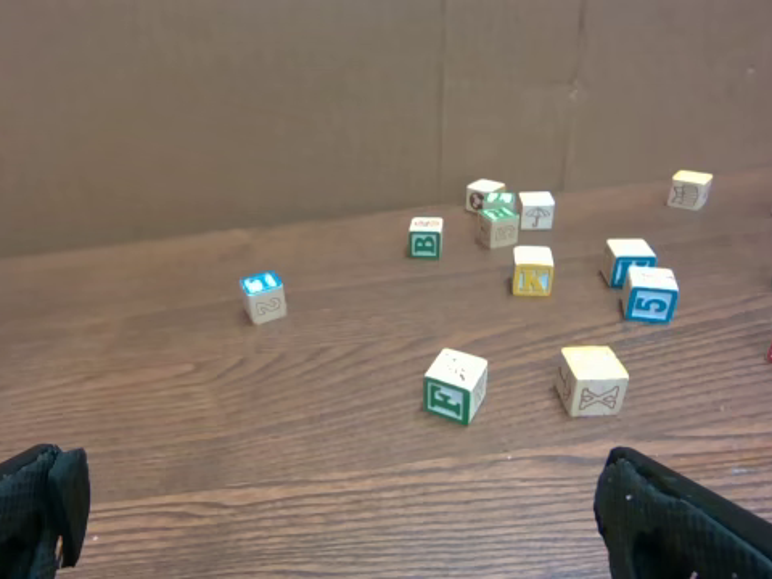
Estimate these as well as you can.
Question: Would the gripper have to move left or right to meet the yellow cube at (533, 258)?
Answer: Right.

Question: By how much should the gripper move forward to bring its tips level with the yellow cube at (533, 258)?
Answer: 12.8 in.

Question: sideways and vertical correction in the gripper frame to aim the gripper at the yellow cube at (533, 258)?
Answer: Right 6.8 in, then down 3.6 in.

